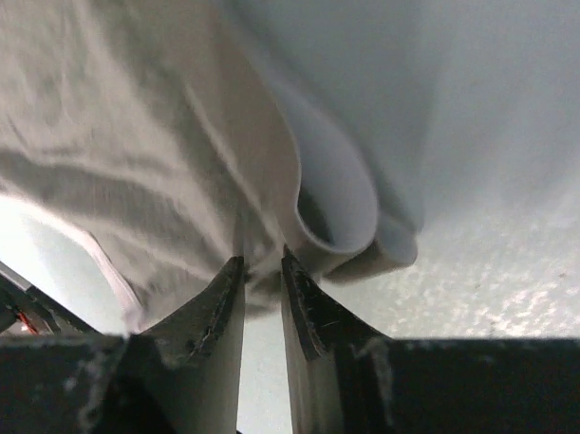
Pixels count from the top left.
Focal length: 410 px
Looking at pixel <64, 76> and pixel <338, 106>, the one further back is pixel <64, 76>.
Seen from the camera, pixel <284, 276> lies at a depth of 13.0 cm.
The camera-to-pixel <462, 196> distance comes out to 10.5 cm.
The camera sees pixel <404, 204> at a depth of 11.5 cm.
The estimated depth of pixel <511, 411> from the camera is 3.2 cm.
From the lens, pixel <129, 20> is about 12.6 cm away.
